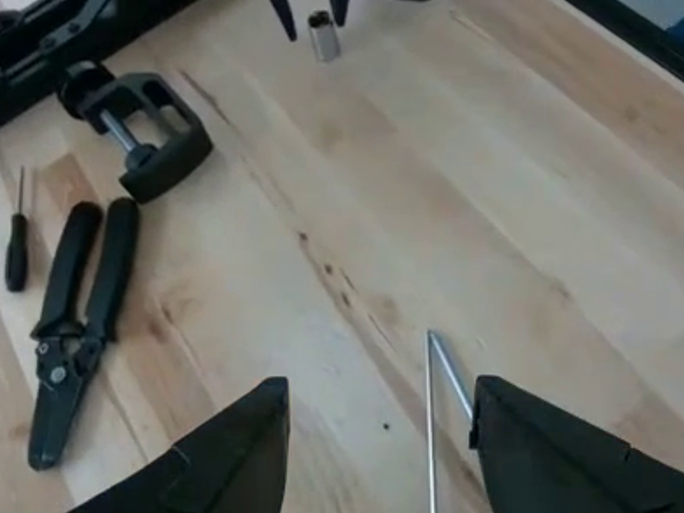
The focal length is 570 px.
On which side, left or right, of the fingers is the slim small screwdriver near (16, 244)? left
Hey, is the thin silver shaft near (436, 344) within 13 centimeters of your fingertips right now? No.
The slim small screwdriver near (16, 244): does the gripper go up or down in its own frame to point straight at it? down
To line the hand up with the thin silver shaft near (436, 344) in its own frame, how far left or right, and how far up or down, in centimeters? right: 3.9 and down: 6.0
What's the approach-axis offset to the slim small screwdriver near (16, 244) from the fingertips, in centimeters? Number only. 24.9
